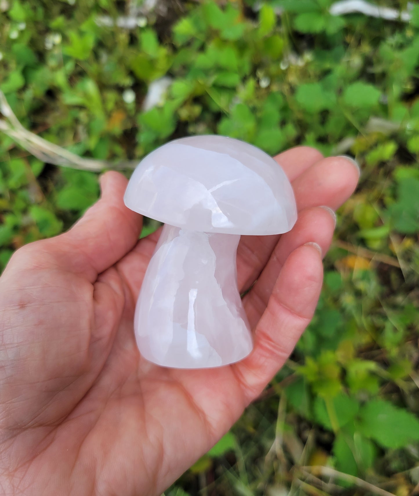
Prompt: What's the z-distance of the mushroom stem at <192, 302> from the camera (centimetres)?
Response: 20.0

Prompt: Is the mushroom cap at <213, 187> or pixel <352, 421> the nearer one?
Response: mushroom cap at <213, 187>

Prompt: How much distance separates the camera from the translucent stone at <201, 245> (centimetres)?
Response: 19.9

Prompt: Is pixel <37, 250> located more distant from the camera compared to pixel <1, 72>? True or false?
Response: False

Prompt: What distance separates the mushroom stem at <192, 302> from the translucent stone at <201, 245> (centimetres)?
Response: 2.1

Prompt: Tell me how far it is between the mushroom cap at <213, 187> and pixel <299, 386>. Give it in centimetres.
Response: 10.7

